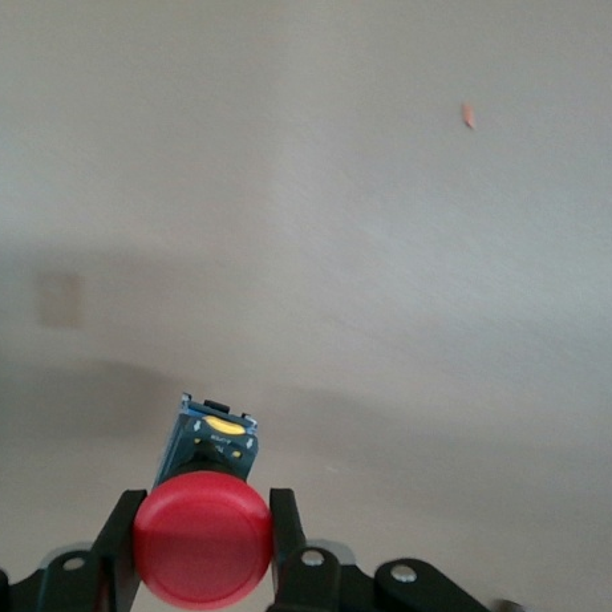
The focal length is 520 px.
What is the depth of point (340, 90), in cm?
25.8
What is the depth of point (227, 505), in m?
0.134
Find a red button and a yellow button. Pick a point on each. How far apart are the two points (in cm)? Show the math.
Red button: at (202, 527), depth ≈ 13.3 cm
Yellow button: at (226, 428), depth ≈ 16.9 cm
Difference in the image plane ≈ 1.9 cm
Depth difference = 16.9 - 13.3 = 3.6 cm
Total distance = sqrt(difference in the image plane^2 + depth difference^2) = sqrt(1.9^2 + 3.6^2) = 4.1 cm
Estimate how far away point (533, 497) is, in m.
0.290
